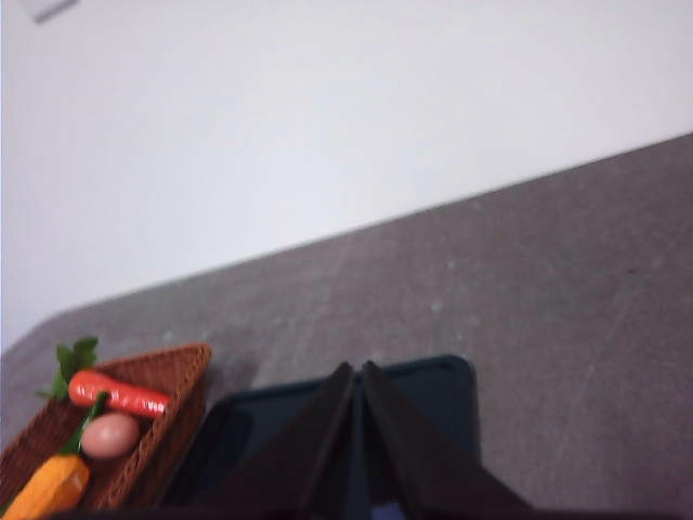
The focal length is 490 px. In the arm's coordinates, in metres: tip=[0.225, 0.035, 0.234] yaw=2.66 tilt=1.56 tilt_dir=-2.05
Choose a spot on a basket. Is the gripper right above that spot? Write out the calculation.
Basket: pixel (164, 417)
Where the gripper would land: below the picture
Error right in the picture ≈ -0.238 m
Error up in the picture ≈ 0.246 m
Picture right, in the arm's axes = (cos(yaw), sin(yaw)) = (cos(2.66), sin(2.66)) = (-0.886, 0.463)
Picture up, in the arm's axes = (-sin(yaw), cos(yaw)) = (-0.463, -0.886)
Move = error right × picture right + error up × picture up = -0.238 × (-0.886, 0.463) + 0.246 × (-0.463, -0.886) = (0.097, -0.328) m
New position = tip + move = (0.225, 0.035) + (0.097, -0.328) = (0.322, -0.293) m
Distance to move = √(0.097² + (-0.328)²) = 0.342 m
Lined up (within 0.02 m)? 0.342 ≥ 0.02, so no
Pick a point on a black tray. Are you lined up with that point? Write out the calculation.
Black tray: pixel (434, 402)
Where the gripper would land: below the picture
Error right in the picture ≈ -0.014 m
Error up in the picture ≈ 0.233 m
Picture right, in the arm's axes = (cos(yaw), sin(yaw)) = (cos(2.66), sin(2.66)) = (-0.886, 0.463)
Picture up, in the arm's axes = (-sin(yaw), cos(yaw)) = (-0.463, -0.886)
Move = error right × picture right + error up × picture up = -0.014 × (-0.886, 0.463) + 0.233 × (-0.463, -0.886) = (-0.095, -0.213) m
New position = tip + move = (0.225, 0.035) + (-0.095, -0.213) = (0.130, -0.178) m
Distance to move = √((-0.095)² + (-0.213)²) = 0.233 m
Lined up (within 0.02 m)? 0.233 ≥ 0.02, so no
